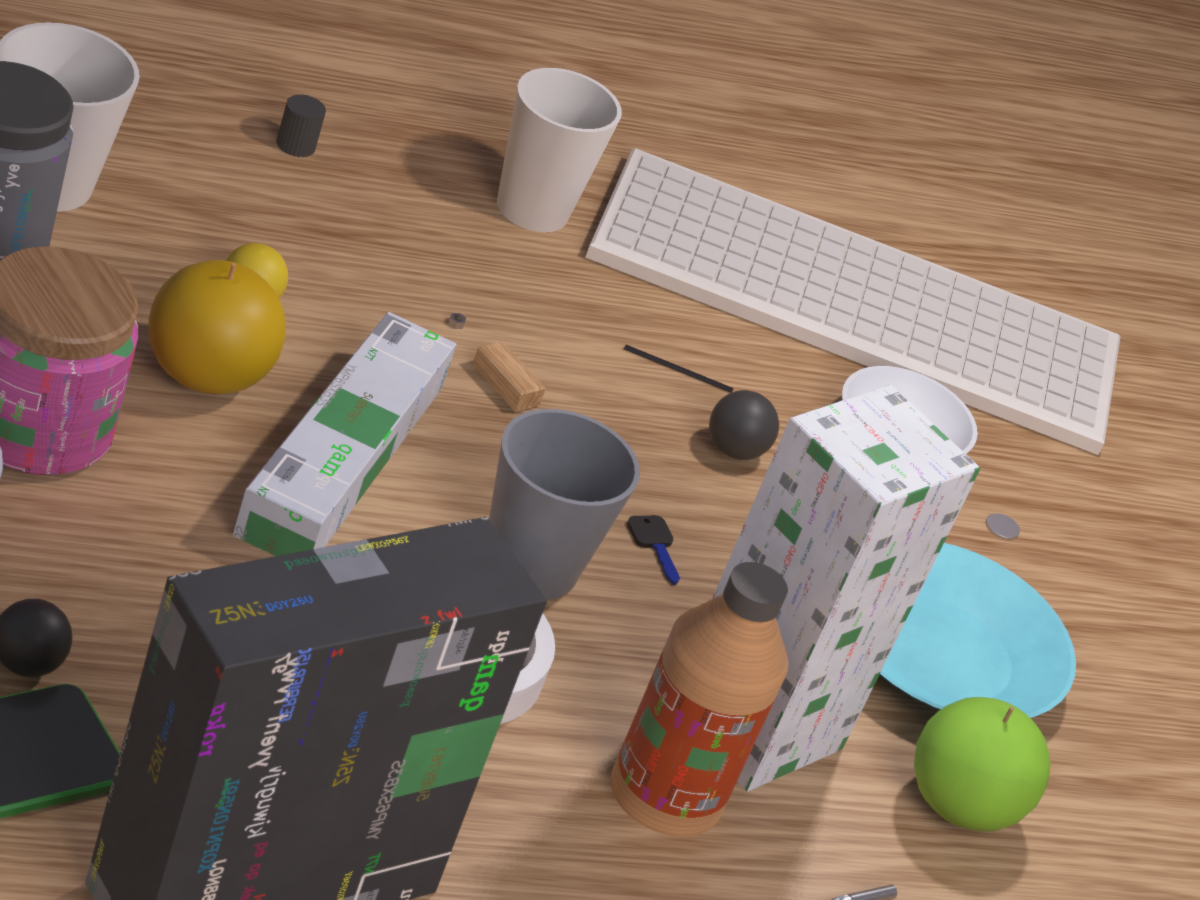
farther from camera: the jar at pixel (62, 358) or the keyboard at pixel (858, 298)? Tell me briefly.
It's the keyboard.

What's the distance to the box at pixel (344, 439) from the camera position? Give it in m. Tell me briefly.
Its depth is about 1.64 meters.

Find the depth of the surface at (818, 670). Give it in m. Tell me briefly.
Looks like 1.53 meters.

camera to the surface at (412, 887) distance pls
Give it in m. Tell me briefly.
That's 1.44 meters.

